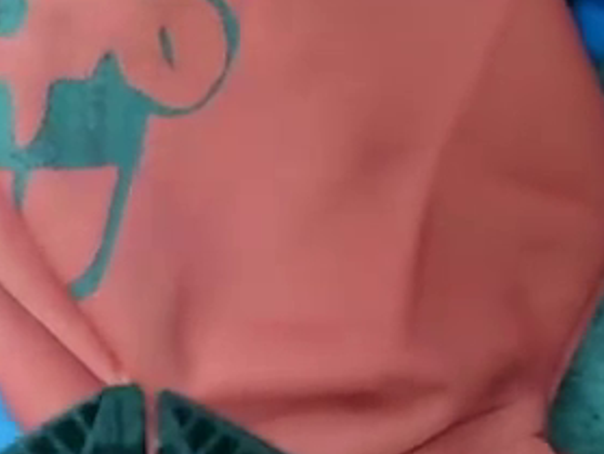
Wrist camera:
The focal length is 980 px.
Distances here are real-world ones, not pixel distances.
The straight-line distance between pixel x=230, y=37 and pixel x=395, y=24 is 3 centimetres.
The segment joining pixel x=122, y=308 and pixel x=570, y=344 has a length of 9 centimetres.
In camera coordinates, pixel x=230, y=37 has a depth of 19 centimetres.
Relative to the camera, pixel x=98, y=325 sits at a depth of 18 centimetres.
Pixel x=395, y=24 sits 20 centimetres from the camera.
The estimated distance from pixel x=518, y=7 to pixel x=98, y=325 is 10 centimetres.
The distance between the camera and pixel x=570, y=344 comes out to 20 centimetres.
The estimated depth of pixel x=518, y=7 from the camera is 20 centimetres.
